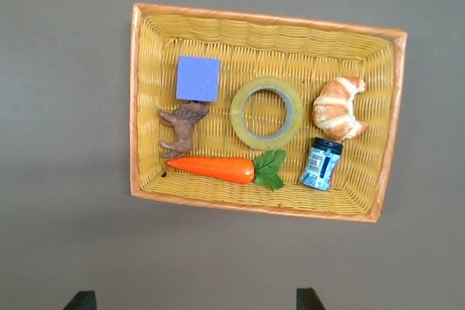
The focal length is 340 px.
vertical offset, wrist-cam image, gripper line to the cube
up 15.4 cm
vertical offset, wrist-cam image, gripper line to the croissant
up 11.7 cm
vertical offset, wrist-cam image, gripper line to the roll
up 10.7 cm
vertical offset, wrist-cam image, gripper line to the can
up 2.6 cm
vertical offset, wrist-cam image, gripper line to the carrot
up 1.9 cm
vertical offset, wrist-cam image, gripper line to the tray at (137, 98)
up 12.6 cm
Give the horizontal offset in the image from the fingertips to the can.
right 17.4 cm
